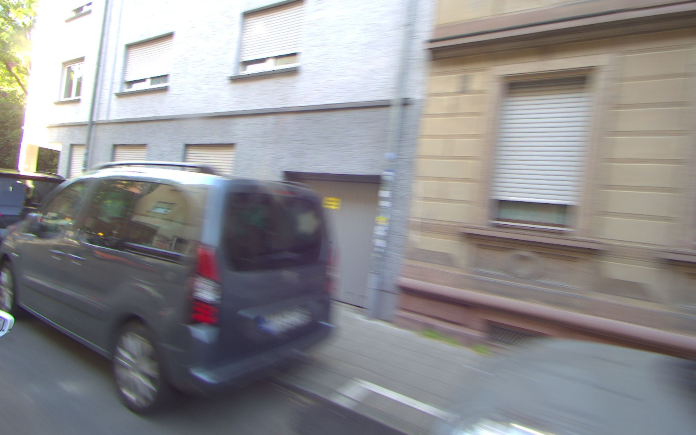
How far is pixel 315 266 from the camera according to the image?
3375 millimetres

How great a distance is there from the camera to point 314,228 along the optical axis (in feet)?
10.5

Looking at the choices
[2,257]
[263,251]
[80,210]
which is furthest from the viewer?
[2,257]

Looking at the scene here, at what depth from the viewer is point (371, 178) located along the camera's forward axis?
19.9 feet

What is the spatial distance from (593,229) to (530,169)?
1051mm

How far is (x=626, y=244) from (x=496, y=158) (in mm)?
1769

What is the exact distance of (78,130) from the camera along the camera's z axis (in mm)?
11261

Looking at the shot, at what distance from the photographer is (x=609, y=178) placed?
4154 millimetres

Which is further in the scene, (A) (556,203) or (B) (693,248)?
(A) (556,203)

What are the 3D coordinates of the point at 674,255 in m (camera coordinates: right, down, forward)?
(3.40, 0.29, 3.74)

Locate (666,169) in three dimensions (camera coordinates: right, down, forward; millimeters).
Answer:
(3448, -606, 3897)

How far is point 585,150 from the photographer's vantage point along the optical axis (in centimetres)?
447

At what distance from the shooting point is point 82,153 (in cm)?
1124

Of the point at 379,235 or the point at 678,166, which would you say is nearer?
the point at 678,166

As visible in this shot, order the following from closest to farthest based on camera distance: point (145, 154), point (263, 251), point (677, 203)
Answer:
point (263, 251), point (677, 203), point (145, 154)

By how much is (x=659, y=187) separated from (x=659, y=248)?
2.08ft

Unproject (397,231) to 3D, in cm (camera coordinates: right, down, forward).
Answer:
(73, 6, 546)

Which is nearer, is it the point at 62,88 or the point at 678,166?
the point at 678,166

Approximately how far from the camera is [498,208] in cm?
500

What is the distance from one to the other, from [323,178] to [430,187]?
2.21m

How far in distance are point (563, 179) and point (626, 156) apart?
26.5 inches

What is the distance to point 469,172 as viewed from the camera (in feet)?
16.3

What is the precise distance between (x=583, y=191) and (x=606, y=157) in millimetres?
437
